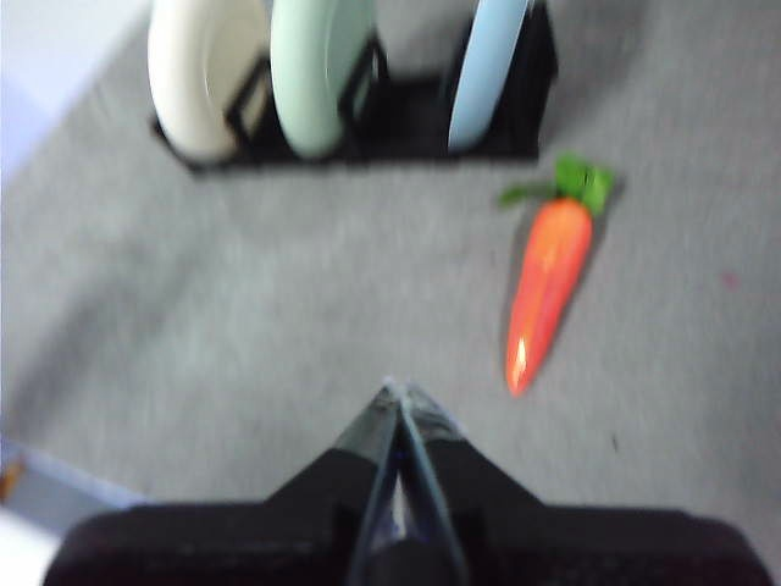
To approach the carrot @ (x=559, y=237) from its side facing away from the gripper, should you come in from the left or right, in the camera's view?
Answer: right
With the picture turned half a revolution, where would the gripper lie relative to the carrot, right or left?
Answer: right
